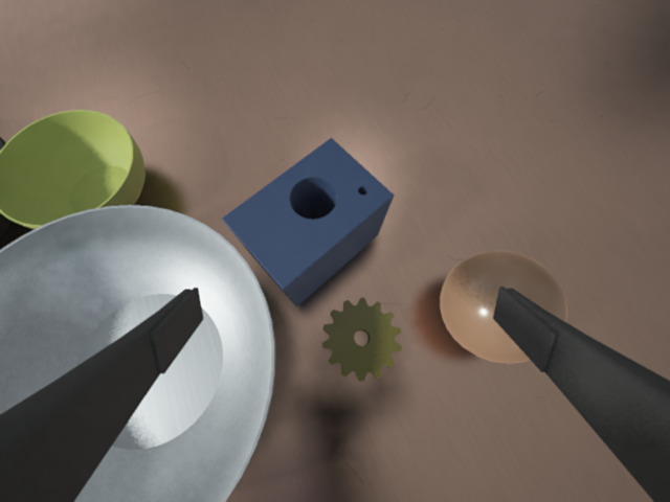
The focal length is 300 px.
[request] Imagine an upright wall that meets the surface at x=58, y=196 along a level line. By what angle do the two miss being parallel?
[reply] Around 53 deg.
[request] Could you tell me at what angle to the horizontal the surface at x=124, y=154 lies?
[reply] Around 44 deg.
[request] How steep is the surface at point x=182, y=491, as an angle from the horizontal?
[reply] Around 44 deg.
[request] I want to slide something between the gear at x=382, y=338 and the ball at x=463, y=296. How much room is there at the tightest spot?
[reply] Around 2.8 cm.
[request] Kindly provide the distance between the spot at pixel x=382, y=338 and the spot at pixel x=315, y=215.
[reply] Around 10.0 cm.
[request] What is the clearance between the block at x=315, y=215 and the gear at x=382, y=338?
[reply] Around 2.0 cm.
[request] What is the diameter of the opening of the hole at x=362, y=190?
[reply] Around 0.6 cm.
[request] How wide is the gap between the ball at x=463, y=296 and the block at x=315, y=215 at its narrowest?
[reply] Around 5.5 cm.
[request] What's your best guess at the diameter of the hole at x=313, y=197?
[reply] Around 2.7 cm.
